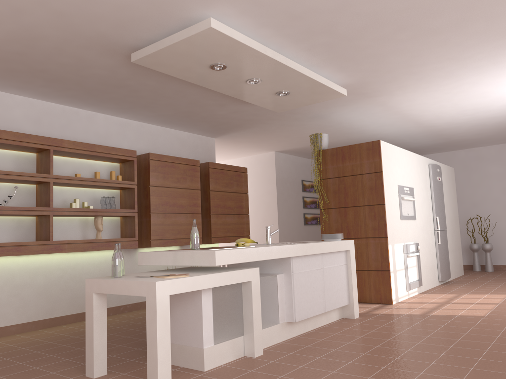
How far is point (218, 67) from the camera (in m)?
3.766
